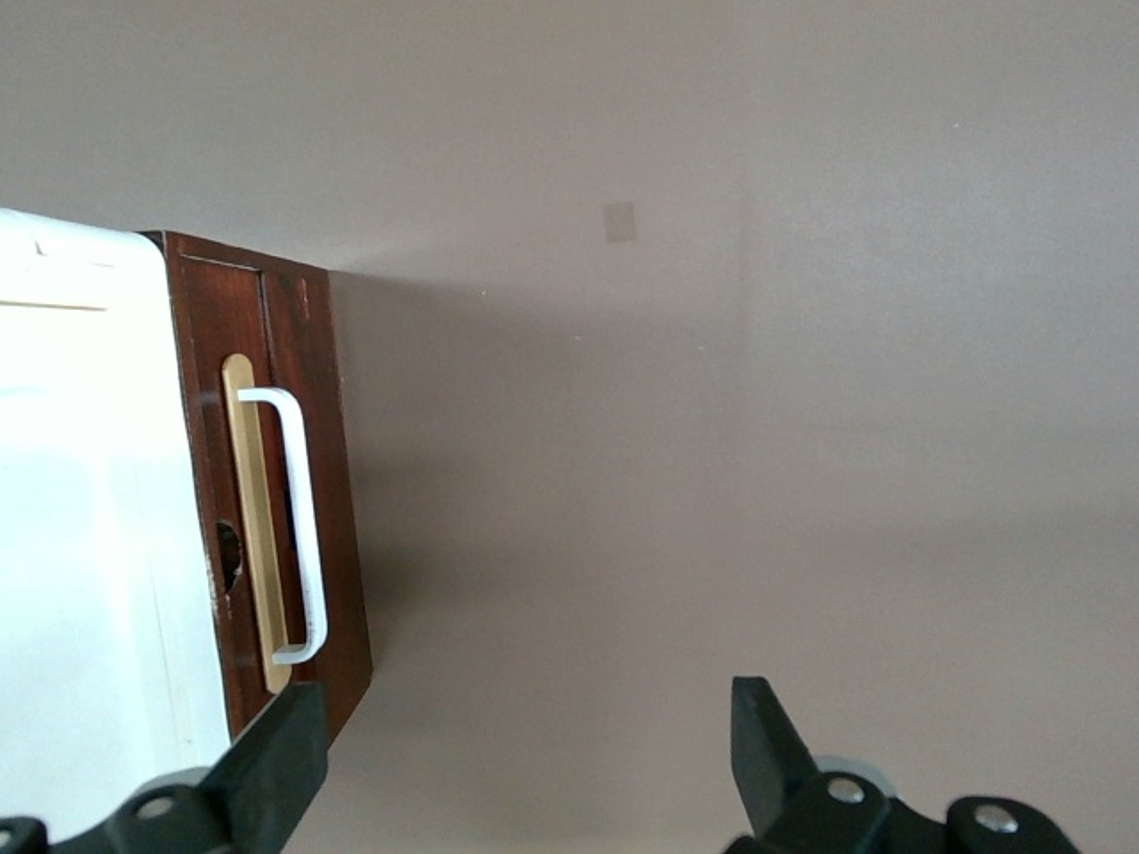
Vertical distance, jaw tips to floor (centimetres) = 39.7
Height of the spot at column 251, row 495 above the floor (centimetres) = 15.8
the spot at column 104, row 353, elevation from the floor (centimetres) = 25.5
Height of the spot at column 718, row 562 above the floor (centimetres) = 0.0
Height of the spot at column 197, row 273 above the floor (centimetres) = 17.7
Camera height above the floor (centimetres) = 55.0
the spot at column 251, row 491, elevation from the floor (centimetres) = 15.7
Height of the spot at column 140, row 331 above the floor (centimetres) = 23.0
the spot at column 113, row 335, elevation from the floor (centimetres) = 24.8
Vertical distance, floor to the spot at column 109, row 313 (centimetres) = 24.9
